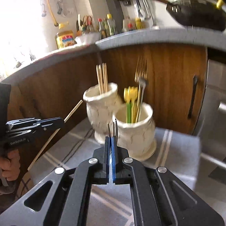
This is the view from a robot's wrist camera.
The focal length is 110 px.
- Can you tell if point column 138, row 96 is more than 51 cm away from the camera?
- no
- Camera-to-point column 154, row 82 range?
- 36.0 cm
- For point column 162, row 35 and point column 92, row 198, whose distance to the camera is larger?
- point column 162, row 35
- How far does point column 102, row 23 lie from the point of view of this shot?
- 59.7 cm
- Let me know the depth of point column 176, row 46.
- 22.7 cm
